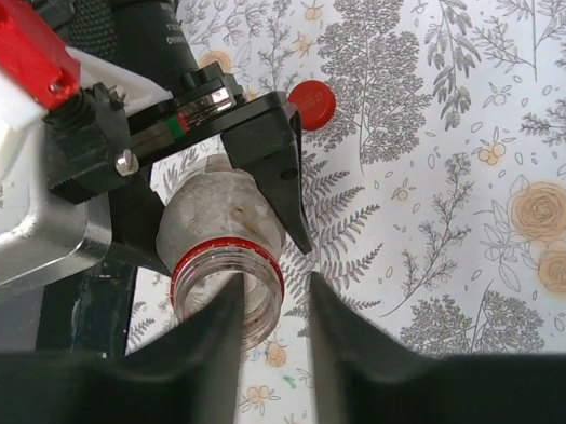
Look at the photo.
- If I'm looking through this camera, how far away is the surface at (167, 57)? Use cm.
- 15.6 cm
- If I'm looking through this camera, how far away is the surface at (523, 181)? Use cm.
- 28.9 cm
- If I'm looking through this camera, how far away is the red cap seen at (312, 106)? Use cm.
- 34.8 cm
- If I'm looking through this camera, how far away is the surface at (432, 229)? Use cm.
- 30.8 cm
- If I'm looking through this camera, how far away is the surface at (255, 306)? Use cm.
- 15.1 cm
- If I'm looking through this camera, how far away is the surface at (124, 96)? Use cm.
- 11.7 cm
